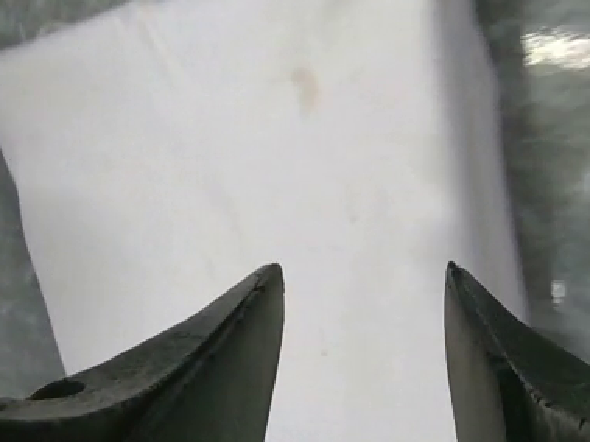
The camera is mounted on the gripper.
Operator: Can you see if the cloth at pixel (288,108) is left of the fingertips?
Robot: yes
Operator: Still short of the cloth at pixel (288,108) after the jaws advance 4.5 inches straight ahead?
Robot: no
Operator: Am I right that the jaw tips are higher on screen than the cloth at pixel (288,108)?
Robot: no
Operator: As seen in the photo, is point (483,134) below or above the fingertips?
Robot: above
